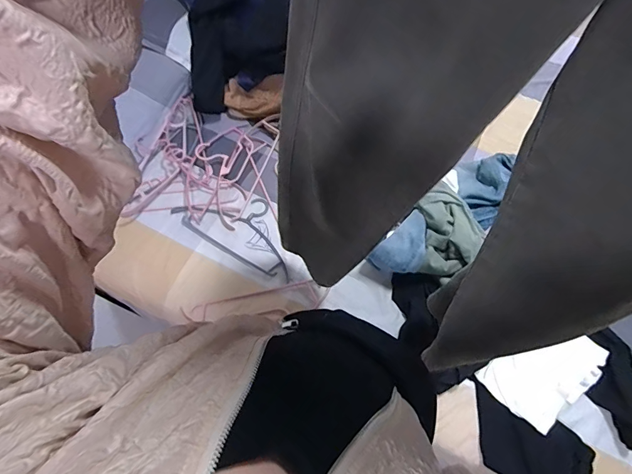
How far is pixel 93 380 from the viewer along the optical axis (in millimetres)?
195

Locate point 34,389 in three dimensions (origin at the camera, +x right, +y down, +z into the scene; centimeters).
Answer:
(-13.1, 7.1, 17.4)

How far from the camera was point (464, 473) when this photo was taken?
37.5 centimetres

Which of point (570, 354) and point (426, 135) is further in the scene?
point (570, 354)

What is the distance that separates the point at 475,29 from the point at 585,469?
971mm

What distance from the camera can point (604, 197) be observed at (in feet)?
1.016

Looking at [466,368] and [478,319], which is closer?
[478,319]

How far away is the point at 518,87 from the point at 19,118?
12.92 inches

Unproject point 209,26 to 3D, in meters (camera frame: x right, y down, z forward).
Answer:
(-0.340, -0.676, 1.195)

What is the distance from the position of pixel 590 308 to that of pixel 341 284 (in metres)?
0.678

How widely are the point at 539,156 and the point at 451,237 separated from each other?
56.0 cm

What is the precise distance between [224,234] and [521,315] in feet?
2.707

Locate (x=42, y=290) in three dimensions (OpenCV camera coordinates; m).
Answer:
(-0.132, 0.026, 0.180)

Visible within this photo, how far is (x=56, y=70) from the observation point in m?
0.127

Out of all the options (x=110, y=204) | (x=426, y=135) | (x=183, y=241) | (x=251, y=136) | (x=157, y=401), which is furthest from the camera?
(x=251, y=136)

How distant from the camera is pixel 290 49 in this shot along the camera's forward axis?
18.56 inches

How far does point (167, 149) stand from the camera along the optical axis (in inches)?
46.69

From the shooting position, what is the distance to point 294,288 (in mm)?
1004

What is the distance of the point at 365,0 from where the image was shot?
14.21 inches

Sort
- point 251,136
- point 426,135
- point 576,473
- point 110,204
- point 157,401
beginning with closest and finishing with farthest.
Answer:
1. point 110,204
2. point 157,401
3. point 426,135
4. point 576,473
5. point 251,136

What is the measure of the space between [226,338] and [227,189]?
35.19 inches

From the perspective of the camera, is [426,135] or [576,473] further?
[576,473]

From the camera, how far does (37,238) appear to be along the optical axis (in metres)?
0.169
